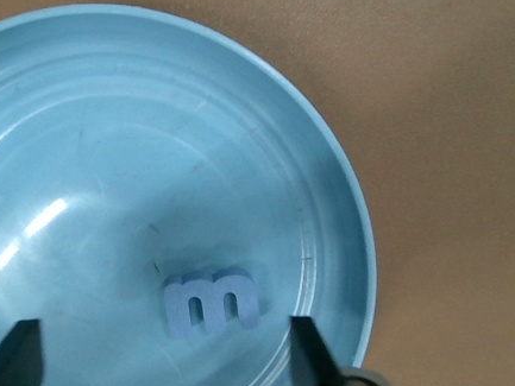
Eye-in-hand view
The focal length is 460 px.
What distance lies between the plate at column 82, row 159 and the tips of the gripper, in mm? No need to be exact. Approx. 72 millimeters
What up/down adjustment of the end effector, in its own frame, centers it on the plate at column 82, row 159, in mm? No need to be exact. 58 millimeters up
